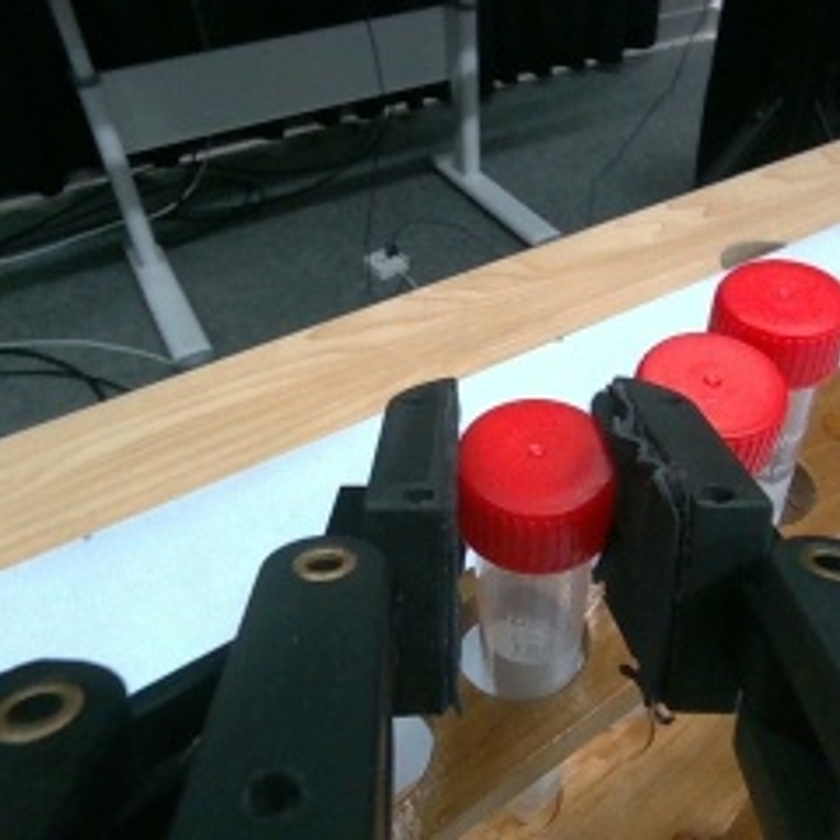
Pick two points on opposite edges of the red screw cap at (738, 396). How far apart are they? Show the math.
Real size ≈ 1.7 cm
Opposite edges: (669, 338), (778, 430)
Size in the image = √((778 - 669)² + (430 - 338)²) = 143 px
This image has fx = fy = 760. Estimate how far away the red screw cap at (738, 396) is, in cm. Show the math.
Depth = focal length · real size / size in the image = 760 · 1.7 / 143 = 9.0 cm
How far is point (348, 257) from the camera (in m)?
1.587
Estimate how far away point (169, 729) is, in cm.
6.6
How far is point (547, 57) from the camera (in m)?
2.244
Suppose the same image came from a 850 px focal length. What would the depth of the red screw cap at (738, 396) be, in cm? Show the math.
Depth = focal length · real size / size in the image = 850 · 1.7 / 143 = 10.1 cm
